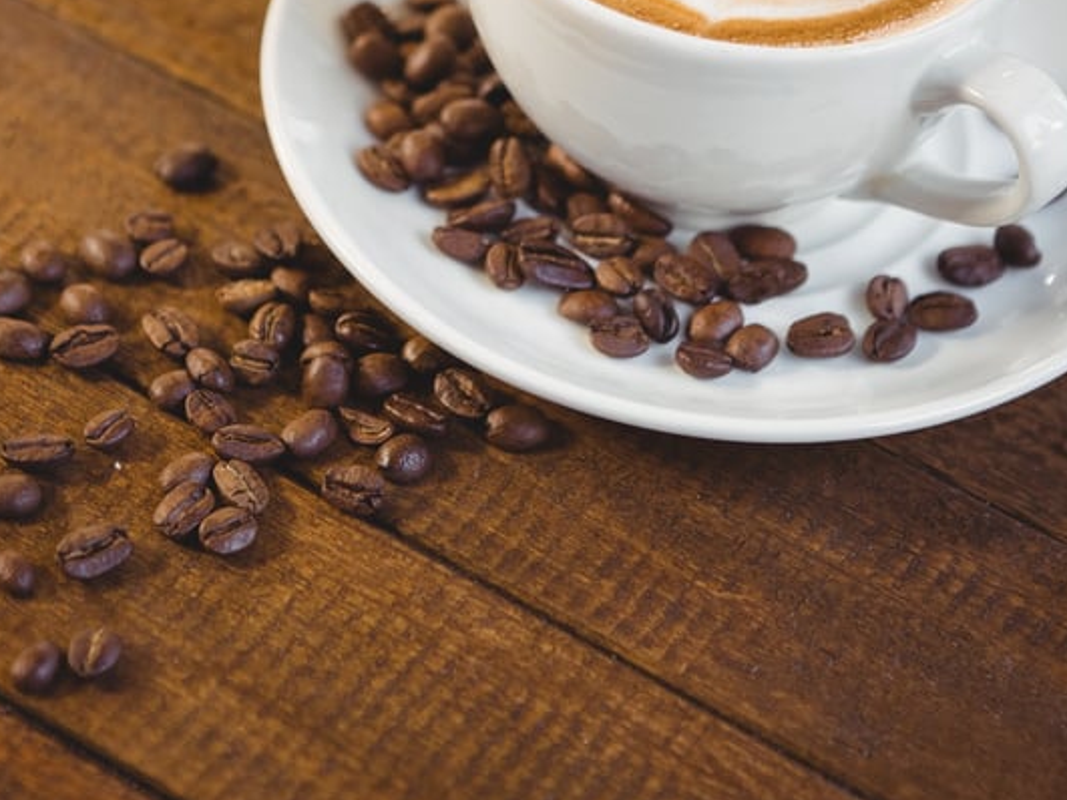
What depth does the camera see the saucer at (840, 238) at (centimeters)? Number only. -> 48.0
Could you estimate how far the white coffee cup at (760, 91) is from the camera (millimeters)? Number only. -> 433
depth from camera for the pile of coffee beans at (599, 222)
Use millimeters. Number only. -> 471
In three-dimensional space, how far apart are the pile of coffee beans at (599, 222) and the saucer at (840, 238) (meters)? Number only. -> 0.042
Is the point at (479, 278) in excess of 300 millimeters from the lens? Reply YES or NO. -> YES
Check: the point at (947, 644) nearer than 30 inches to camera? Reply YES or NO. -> YES
